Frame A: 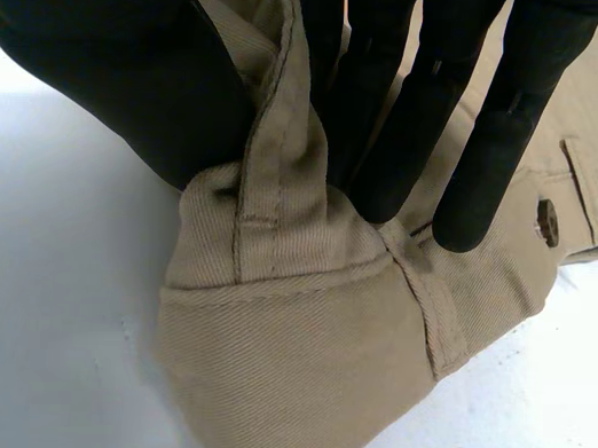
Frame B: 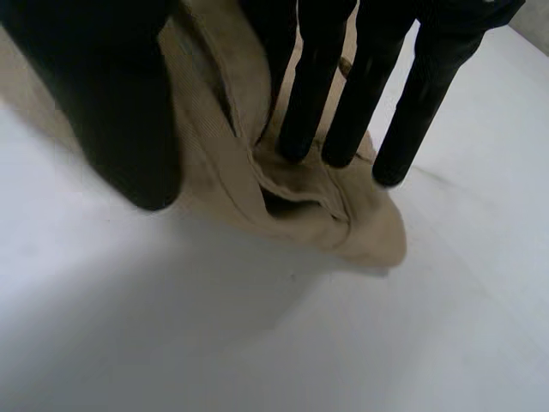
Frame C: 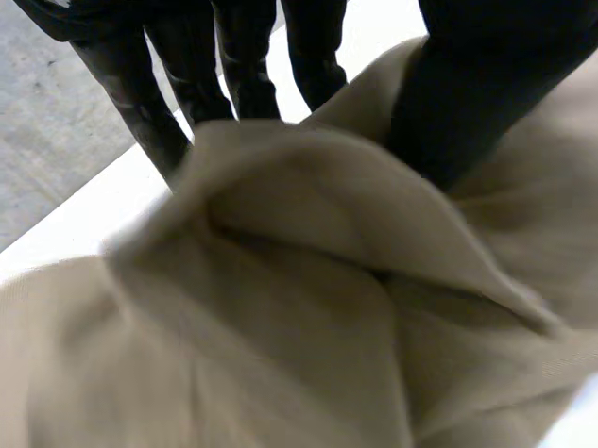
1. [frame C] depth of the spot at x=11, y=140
Maybe 21.6 inches.
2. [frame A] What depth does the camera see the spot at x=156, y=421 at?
That's 4.2 inches.
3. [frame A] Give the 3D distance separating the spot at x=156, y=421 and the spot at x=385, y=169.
Estimated: 3.5 inches.
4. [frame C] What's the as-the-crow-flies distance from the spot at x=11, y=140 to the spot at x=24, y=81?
3.5 inches
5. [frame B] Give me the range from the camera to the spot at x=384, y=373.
Estimated at 5.6 inches.
